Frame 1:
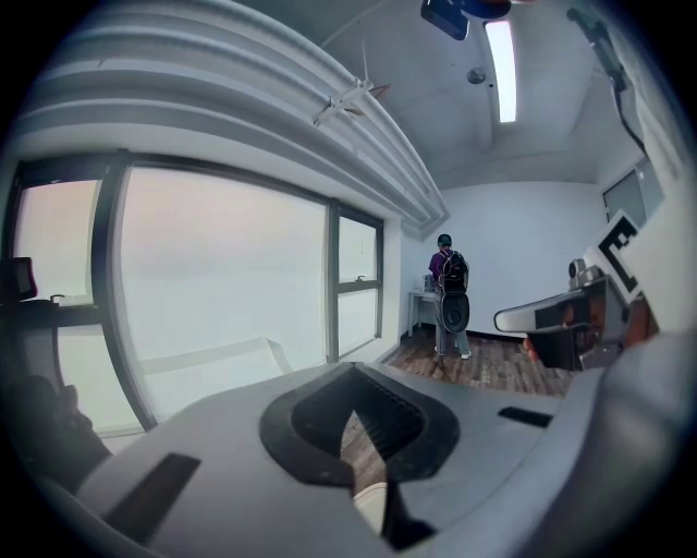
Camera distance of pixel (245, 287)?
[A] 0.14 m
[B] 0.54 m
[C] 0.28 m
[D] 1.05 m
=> D
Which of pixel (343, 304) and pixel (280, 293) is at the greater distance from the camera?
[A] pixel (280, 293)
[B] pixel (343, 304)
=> B
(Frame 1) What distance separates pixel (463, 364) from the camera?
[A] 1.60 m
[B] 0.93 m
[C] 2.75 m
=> A
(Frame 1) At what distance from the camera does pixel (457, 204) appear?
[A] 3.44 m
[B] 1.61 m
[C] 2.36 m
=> C
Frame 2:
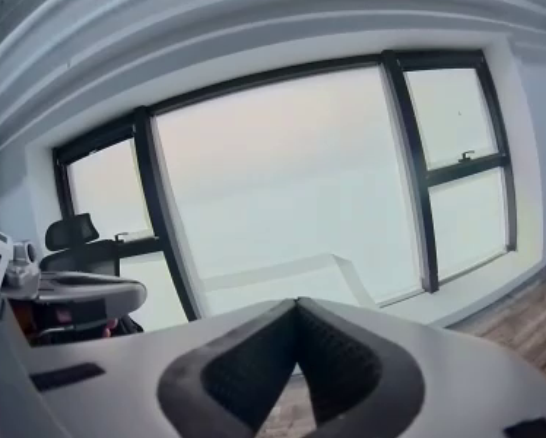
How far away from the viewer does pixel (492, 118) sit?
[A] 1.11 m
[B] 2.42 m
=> A
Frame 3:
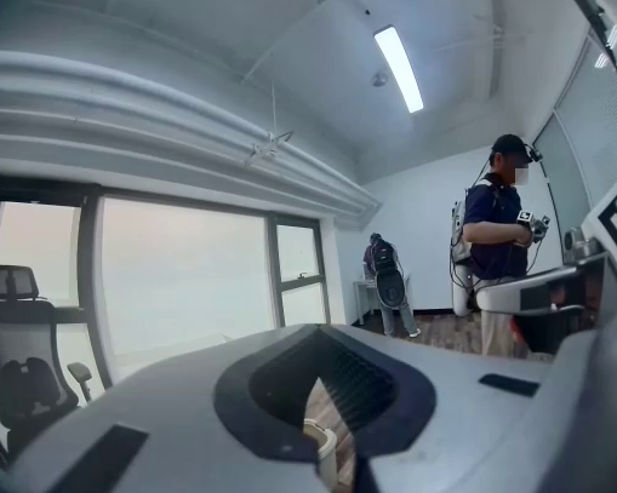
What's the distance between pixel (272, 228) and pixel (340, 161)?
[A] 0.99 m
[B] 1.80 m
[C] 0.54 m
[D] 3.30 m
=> B
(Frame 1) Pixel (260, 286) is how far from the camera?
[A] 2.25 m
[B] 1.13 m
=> B
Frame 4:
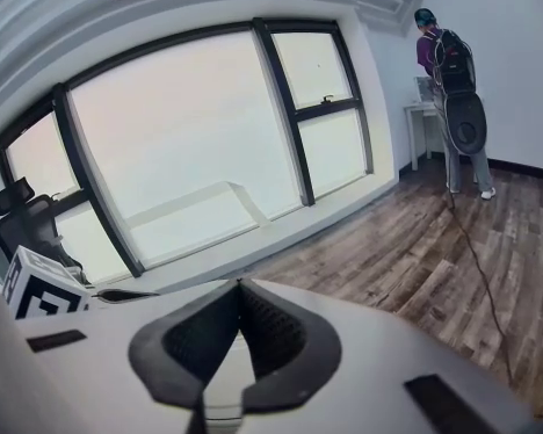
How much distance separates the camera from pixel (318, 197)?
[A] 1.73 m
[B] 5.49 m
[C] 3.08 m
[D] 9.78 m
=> A
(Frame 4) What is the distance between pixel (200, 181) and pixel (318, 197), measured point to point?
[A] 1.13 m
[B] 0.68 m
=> A
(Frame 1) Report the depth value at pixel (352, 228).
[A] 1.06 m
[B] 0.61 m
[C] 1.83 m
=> C
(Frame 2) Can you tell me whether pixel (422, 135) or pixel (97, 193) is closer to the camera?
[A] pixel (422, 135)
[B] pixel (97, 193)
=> A
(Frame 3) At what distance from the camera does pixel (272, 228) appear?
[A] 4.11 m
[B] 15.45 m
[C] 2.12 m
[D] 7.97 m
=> C
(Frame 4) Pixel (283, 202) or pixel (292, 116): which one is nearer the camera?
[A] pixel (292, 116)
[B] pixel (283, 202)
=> A
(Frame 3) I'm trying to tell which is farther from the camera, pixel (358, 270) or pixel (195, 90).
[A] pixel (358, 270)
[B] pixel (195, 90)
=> A
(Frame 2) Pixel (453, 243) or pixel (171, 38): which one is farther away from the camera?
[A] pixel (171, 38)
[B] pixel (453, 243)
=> B
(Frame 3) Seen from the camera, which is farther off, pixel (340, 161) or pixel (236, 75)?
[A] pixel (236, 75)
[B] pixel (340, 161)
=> B
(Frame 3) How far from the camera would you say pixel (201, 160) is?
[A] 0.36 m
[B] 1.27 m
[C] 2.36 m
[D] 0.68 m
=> B
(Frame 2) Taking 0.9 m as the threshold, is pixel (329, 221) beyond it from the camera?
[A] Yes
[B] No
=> A
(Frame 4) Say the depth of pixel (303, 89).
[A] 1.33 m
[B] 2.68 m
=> A
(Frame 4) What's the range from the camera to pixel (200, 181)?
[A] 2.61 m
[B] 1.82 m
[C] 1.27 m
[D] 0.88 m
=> C
